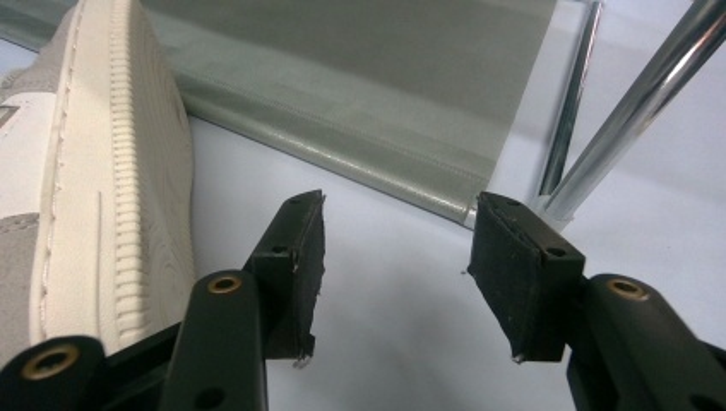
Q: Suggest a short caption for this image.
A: Gripper near shoe and fabric-covered frame
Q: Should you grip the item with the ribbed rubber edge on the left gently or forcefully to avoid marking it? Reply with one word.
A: Gently
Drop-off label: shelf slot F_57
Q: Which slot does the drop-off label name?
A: The label names slot F_57.
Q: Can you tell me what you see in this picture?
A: Your two black gripper fingers are open over a pale surface, with a grey and cream shoe on the left and grey-green fabric beside shiny metal rods behind.
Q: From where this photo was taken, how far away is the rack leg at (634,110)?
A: 10.2 centimetres
